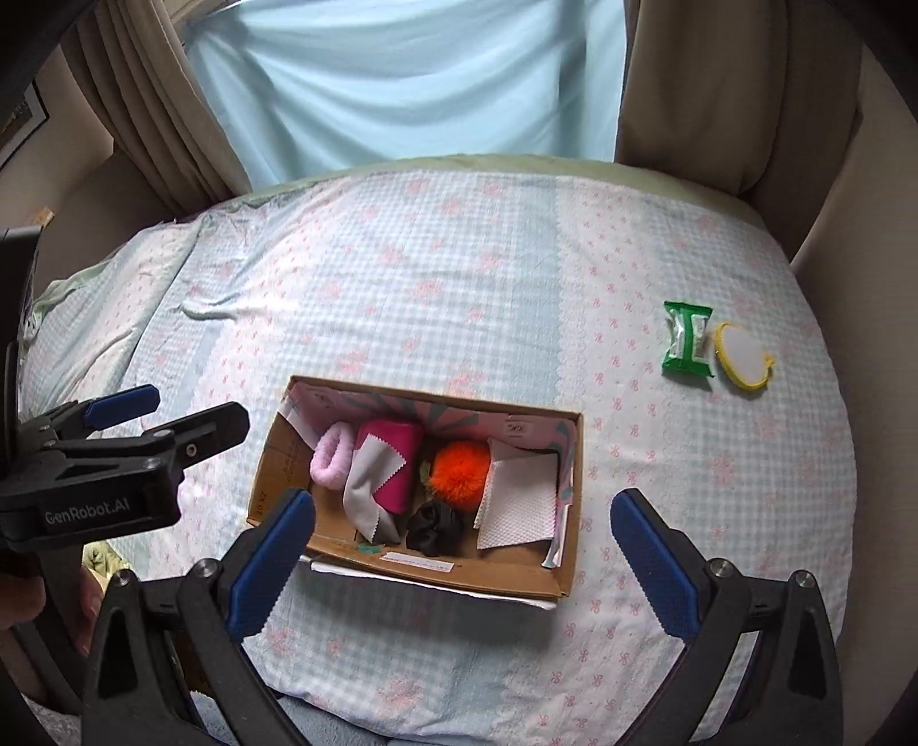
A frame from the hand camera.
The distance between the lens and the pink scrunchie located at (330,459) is 38.4 cm.
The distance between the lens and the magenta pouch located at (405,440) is 36.5 cm.
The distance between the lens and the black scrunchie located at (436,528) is 33.7 cm.
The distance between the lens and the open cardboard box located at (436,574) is 27.8 cm.
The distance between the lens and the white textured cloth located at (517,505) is 37.3 cm.
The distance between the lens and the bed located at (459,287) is 52.1 cm.
